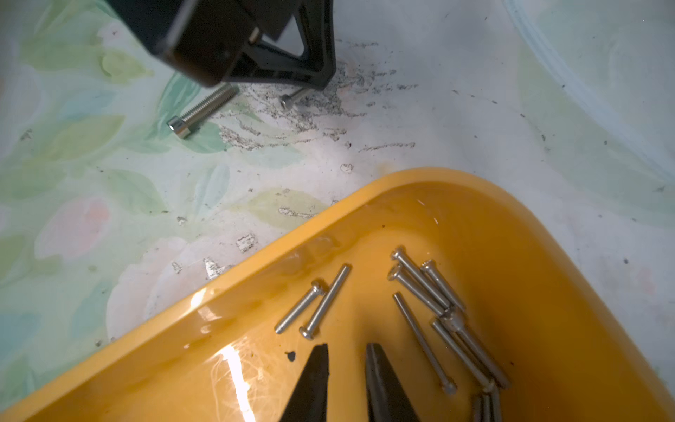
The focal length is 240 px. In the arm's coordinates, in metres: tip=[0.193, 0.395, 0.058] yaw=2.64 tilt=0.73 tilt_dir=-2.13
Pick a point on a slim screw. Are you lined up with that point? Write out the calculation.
Slim screw: pixel (308, 330)
Going straight down, the gripper lands at: (338, 334)
Error right in the image ≈ -0.018 m
Error up in the image ≈ 0.003 m
Image right, in the arm's axes = (cos(yaw), sin(yaw)) = (cos(2.64), sin(2.64)) = (-0.877, 0.481)
Image up, in the arm's axes = (-sin(yaw), cos(yaw)) = (-0.481, -0.877)
Move = error right * image right + error up * image up = -0.018 * (-0.877, 0.481) + 0.003 * (-0.481, -0.877) = (0.014, -0.011) m
Goal = tip + move = (0.193, 0.395) + (0.014, -0.011) = (0.207, 0.384) m
Distance to move = sqrt(0.014^2 + (-0.011)^2) = 0.018 m
Lined up (within 0.02 m)? 0.018 < 0.02, so yes
